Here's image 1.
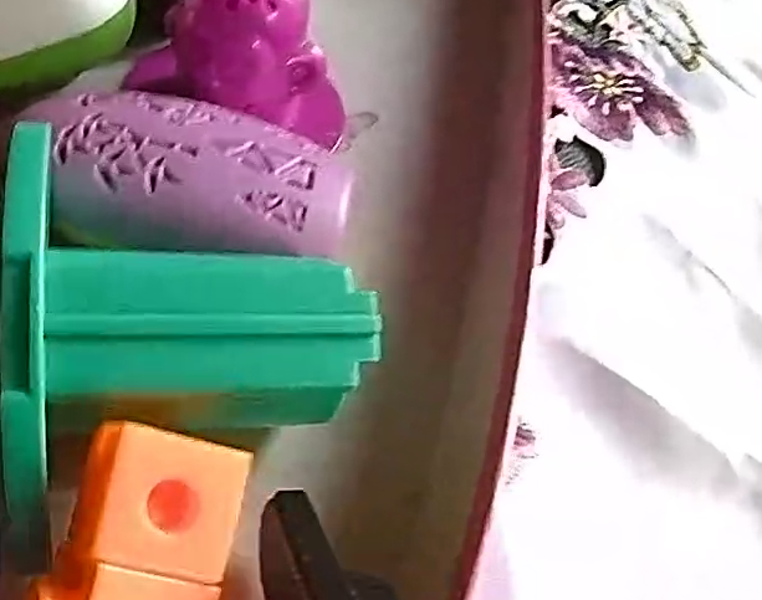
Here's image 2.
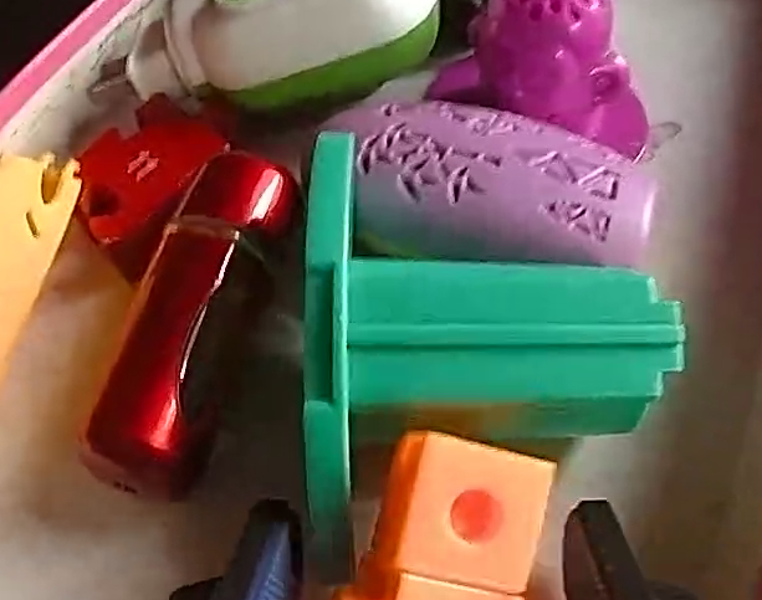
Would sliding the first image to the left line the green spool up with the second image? no
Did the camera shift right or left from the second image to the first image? right
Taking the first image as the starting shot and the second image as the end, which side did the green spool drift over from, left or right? left
